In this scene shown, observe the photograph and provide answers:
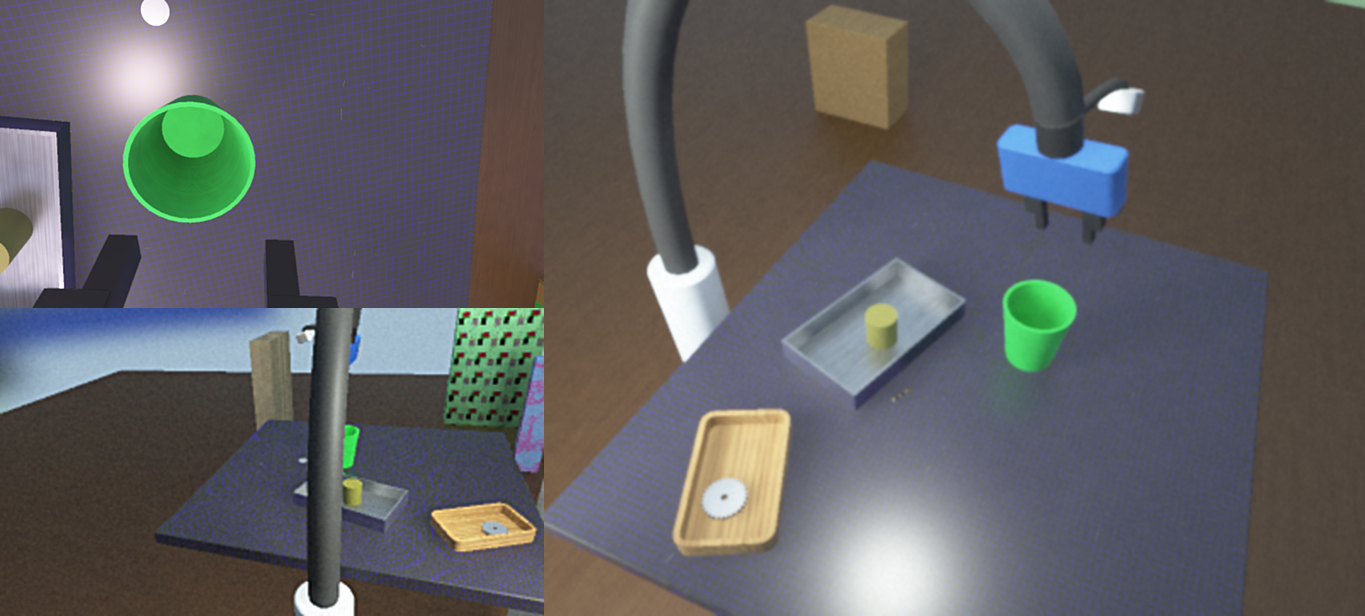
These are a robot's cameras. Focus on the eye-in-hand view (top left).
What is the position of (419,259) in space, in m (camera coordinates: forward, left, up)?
(0.432, -0.176, -0.127)

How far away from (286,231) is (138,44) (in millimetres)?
240

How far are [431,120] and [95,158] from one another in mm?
335

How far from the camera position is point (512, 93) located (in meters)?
1.332

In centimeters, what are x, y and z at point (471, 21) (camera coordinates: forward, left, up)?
(33.7, -18.7, 12.6)

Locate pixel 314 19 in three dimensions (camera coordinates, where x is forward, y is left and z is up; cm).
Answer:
(30.8, -3.7, 11.9)

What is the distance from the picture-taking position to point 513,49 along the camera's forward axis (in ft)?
4.158

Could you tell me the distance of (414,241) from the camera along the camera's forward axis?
0.421m

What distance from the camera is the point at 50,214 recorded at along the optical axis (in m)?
0.320

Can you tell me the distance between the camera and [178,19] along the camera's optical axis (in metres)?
0.286

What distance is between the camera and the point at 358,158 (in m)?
0.366

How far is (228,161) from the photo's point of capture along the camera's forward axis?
29.3cm

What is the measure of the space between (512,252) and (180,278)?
5.711 ft

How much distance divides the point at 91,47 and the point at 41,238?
0.631ft

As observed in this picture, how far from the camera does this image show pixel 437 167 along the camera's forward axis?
0.389 metres

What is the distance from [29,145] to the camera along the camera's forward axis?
295mm
